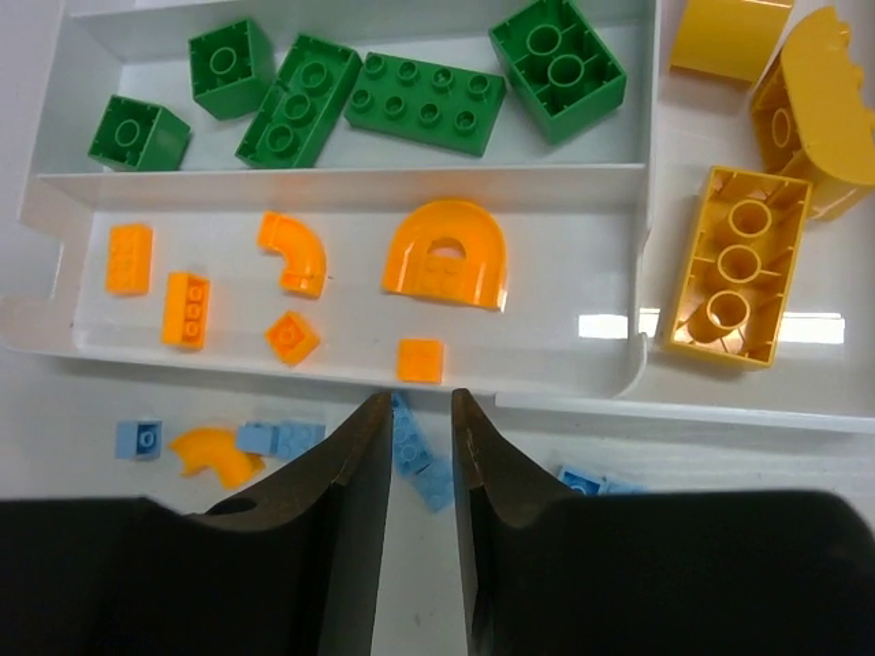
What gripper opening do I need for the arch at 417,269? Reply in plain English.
That'd be about 46 millimeters.
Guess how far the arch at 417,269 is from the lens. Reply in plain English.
Around 217 millimeters.
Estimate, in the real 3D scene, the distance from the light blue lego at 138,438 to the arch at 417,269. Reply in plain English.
I'd say 143 millimeters.
